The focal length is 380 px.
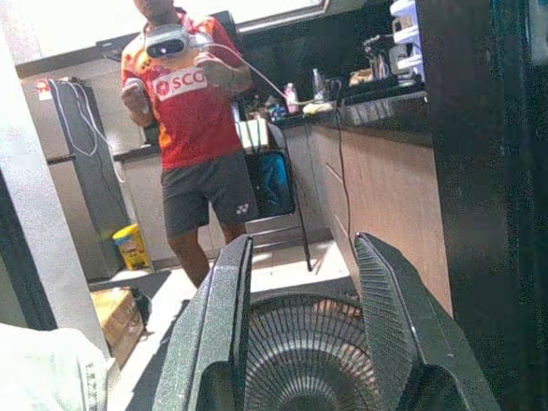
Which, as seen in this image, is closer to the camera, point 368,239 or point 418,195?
point 368,239

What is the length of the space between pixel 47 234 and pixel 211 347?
1.22m

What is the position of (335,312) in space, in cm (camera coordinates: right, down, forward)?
(7.8, 13.8, 49.8)

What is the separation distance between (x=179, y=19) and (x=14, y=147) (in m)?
0.67

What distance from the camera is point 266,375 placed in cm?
50.9

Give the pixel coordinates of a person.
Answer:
(195,116)

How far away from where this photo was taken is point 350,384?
0.49m

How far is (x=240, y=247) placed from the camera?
102mm

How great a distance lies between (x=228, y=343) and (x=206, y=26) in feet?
4.62

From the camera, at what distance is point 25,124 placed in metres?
1.10

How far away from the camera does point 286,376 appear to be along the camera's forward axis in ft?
1.66

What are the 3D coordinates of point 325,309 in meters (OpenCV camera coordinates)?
(0.067, 0.135, 0.500)

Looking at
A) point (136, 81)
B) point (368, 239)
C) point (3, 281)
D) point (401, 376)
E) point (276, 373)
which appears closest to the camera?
point (401, 376)

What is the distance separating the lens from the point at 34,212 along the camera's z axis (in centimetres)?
106.4

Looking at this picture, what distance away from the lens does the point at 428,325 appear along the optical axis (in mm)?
76

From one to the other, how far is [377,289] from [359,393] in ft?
1.48

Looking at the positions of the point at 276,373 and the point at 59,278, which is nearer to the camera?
the point at 276,373

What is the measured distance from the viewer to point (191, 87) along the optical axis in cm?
130.8
